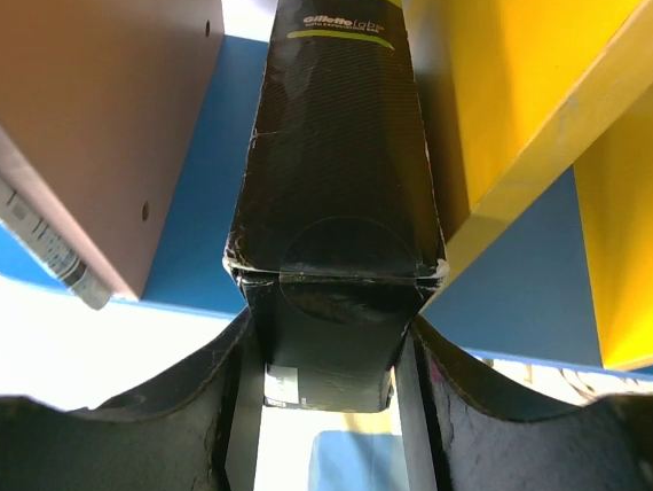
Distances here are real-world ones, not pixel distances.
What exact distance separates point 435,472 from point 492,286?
18.7cm

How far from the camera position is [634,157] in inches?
9.61

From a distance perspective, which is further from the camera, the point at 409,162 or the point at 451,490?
the point at 409,162

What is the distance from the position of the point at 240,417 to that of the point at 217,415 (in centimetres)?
1.6

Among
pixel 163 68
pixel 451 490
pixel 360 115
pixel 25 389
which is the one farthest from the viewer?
pixel 25 389

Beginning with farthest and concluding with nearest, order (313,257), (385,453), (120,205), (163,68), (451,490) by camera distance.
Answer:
(385,453)
(163,68)
(120,205)
(313,257)
(451,490)

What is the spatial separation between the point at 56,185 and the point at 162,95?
93 mm

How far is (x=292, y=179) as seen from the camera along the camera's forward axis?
10.9cm

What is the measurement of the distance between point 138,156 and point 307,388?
12.4 centimetres

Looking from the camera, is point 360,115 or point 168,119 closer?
point 360,115

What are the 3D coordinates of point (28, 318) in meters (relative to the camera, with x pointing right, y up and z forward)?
(-0.583, -0.142, 0.881)

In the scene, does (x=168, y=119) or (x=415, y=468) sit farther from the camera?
(x=168, y=119)

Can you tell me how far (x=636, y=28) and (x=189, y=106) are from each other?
23.2 centimetres

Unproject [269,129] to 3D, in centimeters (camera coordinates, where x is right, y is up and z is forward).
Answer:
(-1.5, 3.0, 11.7)

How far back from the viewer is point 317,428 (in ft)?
2.573

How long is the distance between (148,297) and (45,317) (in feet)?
2.671

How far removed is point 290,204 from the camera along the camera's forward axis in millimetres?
105

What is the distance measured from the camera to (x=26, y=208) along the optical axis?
14.3 centimetres

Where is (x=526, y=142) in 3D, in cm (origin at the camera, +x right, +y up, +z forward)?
(4.1, 2.1, 9.1)

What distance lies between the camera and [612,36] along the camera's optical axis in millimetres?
69

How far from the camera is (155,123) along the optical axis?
210 millimetres

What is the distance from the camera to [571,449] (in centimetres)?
4.2

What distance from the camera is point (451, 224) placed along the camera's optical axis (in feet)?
0.421
